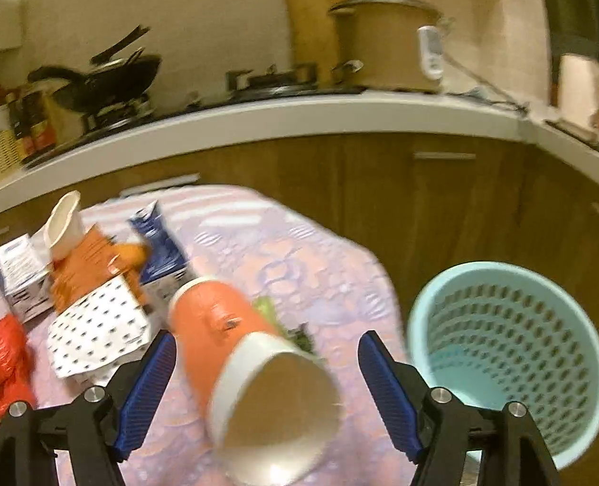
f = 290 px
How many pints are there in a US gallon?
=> Eight pints
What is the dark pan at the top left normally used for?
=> It is normally used for frying or stir-frying food on a stove.
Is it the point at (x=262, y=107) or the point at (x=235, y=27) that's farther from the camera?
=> The point at (x=235, y=27).
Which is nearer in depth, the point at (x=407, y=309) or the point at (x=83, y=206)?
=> The point at (x=83, y=206).
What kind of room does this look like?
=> It looks like a kitchen, with a long counter above wooden cabinets.
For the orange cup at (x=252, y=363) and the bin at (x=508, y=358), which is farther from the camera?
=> The bin.
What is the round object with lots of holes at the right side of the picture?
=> Basket
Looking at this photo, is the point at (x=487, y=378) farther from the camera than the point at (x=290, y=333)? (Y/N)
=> Y.
